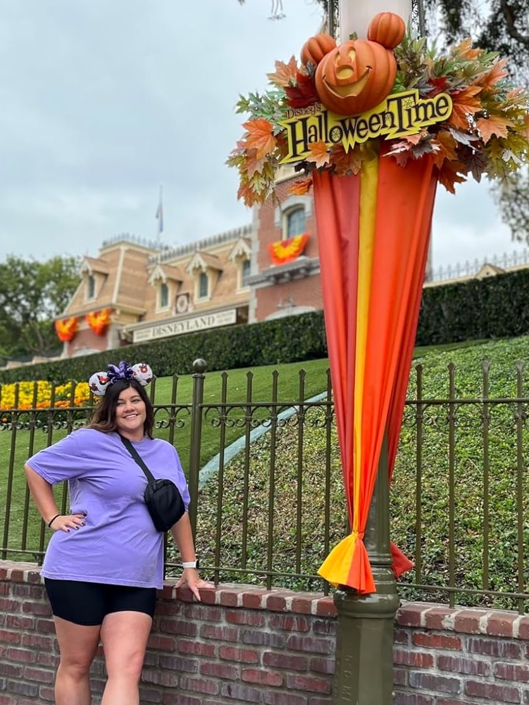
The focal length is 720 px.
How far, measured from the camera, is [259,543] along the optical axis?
4796mm

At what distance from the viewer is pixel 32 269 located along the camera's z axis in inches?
1962

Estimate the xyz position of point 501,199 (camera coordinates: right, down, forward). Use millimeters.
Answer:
(8190, -5291, 25224)

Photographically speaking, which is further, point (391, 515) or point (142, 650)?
point (391, 515)

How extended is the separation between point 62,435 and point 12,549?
2614mm

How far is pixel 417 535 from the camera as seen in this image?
342cm

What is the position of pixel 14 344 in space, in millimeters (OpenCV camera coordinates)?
(-17989, -559, 51714)

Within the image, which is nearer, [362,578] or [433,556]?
[362,578]

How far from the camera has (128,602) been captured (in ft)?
10.5

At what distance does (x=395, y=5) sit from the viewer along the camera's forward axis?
3.29m

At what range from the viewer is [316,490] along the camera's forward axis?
559 cm

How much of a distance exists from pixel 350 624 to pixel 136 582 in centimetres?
96

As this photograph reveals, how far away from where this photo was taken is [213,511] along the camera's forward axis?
18.3 feet

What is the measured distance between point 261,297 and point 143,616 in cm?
2552

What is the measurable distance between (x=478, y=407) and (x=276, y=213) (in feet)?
73.8

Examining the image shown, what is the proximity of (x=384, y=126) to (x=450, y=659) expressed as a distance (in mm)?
2268

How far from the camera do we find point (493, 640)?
2985mm

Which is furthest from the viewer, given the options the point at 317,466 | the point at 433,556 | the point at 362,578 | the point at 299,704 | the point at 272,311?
the point at 272,311

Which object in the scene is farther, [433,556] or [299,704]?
[433,556]

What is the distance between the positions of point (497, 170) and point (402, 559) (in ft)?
5.82

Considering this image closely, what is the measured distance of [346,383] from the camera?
10.1 feet

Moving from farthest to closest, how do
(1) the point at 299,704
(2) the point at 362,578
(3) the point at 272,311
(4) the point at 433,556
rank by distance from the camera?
(3) the point at 272,311
(4) the point at 433,556
(1) the point at 299,704
(2) the point at 362,578

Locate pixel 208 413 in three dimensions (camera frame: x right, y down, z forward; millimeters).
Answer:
(-337, 368, 4313)
